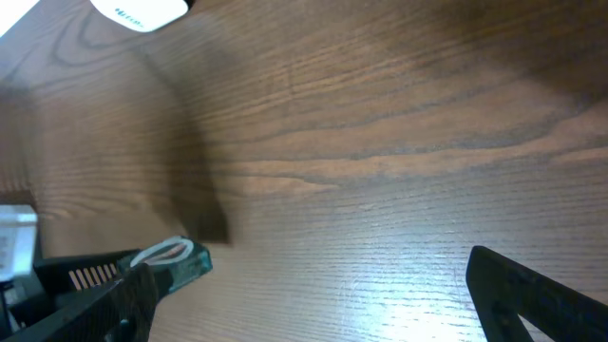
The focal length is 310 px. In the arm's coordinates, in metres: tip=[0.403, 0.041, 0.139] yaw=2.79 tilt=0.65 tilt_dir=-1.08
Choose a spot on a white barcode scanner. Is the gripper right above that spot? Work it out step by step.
White barcode scanner: at (142, 14)
Going straight down, the gripper lands at: (403, 215)
Error right in the picture ~ -0.257 m
Error up in the picture ~ 0.192 m
Picture right, in the arm's axes = (cos(yaw), sin(yaw)) = (cos(2.79), sin(2.79)) = (-0.939, 0.344)
Picture up, in the arm's axes = (-sin(yaw), cos(yaw)) = (-0.344, -0.939)
Move = error right * picture right + error up * picture up = -0.257 * (-0.939, 0.344) + 0.192 * (-0.344, -0.939) = (0.175, -0.269) m
New position = tip + move = (0.403, 0.041) + (0.175, -0.269) = (0.578, -0.228) m
Distance to move = sqrt(0.175**2 + (-0.269)**2) = 0.321 m
Lined up (within 0.02 m)? 0.321 >= 0.02, so no
